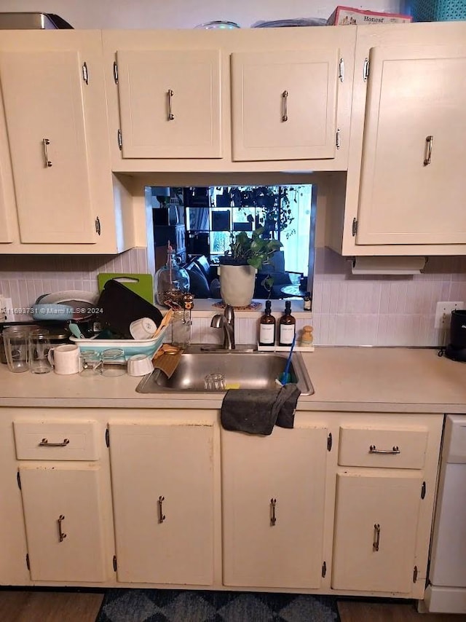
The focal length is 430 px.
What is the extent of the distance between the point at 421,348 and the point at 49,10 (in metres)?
2.11

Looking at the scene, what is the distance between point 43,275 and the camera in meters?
1.92

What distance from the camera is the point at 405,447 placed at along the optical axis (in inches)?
55.6

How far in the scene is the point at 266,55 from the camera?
55.7 inches

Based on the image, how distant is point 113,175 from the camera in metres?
1.57

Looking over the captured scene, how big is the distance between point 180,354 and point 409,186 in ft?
3.53

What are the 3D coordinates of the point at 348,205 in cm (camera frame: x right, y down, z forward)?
(41, -38, 153)

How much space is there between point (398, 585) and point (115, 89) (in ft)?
6.55

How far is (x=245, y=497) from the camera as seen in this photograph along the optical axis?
1.49 metres

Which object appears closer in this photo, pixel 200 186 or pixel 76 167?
pixel 76 167

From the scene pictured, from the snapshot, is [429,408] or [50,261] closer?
[429,408]

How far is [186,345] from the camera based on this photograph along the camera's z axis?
74.8 inches

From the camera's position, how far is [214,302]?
2037 mm

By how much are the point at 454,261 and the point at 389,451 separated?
34.9 inches

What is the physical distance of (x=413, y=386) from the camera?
1499 mm

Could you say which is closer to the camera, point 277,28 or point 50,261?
point 277,28

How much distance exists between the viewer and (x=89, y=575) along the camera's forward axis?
1570mm

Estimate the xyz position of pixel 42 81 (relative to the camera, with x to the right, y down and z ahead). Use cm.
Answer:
(-65, -78, 146)

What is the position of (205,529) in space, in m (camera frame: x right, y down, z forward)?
(-0.10, 0.77, 1.52)

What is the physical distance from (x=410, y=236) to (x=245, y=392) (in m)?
0.81

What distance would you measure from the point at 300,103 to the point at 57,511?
5.39 feet
